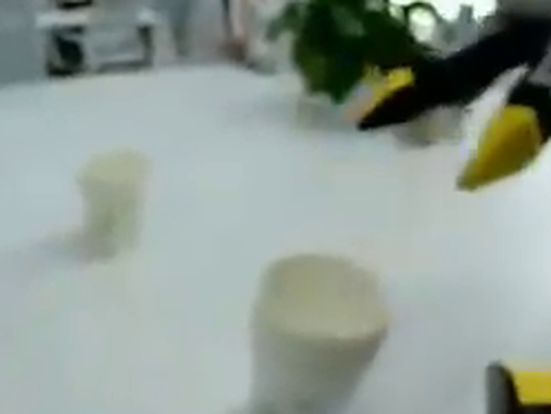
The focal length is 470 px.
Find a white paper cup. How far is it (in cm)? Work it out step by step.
Pixel: (116, 179)
Edges: (85, 204), (141, 204)
Span in the image = 141 - 85 = 56 px
Real span ~ 5.3 cm
Distance = focal length * real span / span in the image = 470 * 5.3 / 56 = 44.5 cm
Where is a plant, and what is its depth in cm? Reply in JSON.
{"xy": [347, 30], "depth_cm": 78.1}
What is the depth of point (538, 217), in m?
0.58
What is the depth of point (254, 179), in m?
0.64
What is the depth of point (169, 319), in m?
0.36
